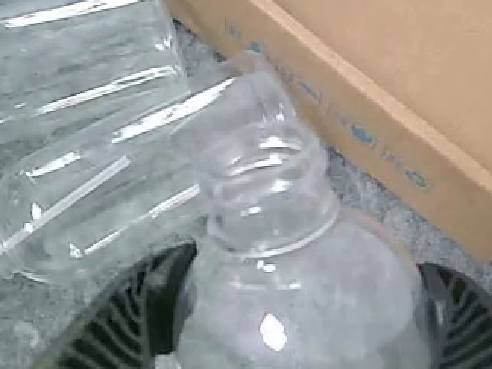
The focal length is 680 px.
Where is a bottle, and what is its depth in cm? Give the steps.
Location: (254, 368)
Edges: (176, 324), (427, 324)
Span in pixels = 427 - 176 = 251 px
Real span ≈ 4.4 cm
Distance = focal length * real span / span in pixels = 680 * 4.4 / 251 = 11.9 cm
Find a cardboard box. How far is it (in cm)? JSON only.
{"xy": [483, 52], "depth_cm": 27.7}
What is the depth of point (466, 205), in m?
0.21
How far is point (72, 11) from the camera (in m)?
0.26
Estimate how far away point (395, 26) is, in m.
0.28
